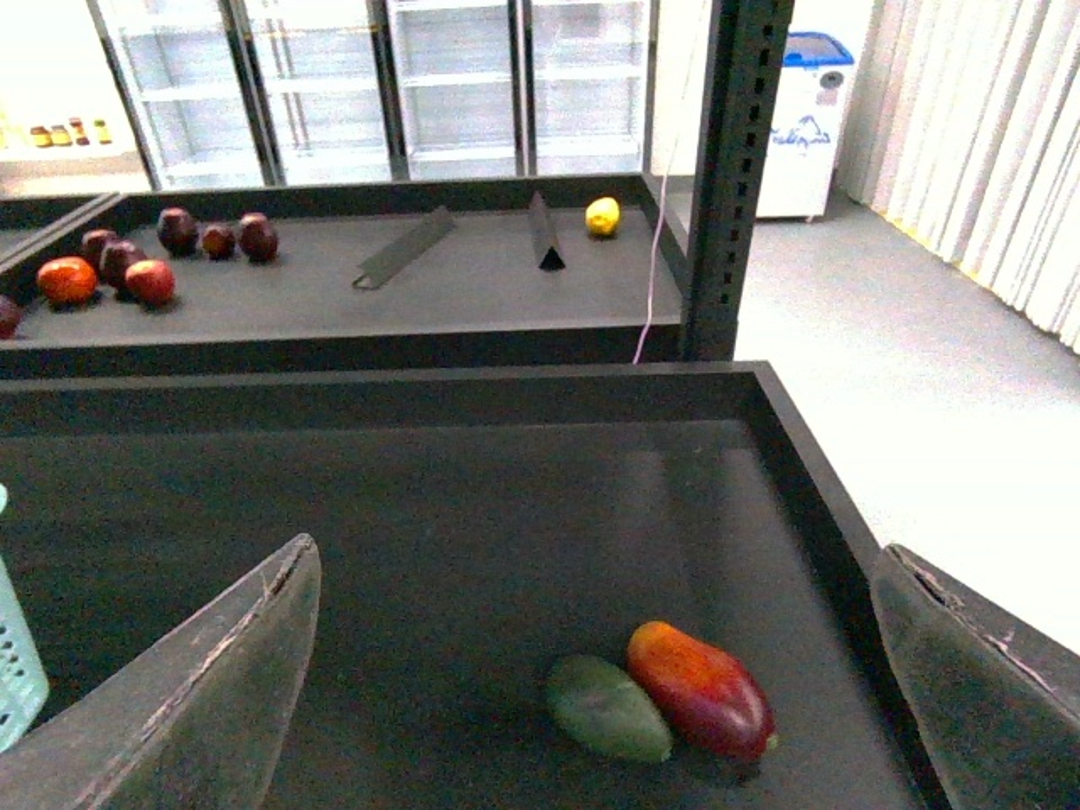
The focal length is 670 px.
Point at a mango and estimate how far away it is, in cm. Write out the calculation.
Position in the image: (598, 704)
Edges: (556, 663), (655, 762)
Size in pixels = sqrt((655 - 556)^2 + (762 - 663)^2) = 140 px
True size: about 9.8 cm
Distance from the camera = focal length * true size / size in pixels = 670 * 9.8 / 140 = 46.9 cm
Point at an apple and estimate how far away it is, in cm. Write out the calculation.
Position in the image: (152, 282)
Edges: (150, 259), (150, 304)
Size in pixels = 304 - 259 = 45 px
True size: about 7.9 cm
Distance from the camera = focal length * true size / size in pixels = 670 * 7.9 / 45 = 117.6 cm
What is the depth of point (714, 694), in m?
0.46
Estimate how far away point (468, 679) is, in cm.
53.3
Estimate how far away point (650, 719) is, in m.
0.46
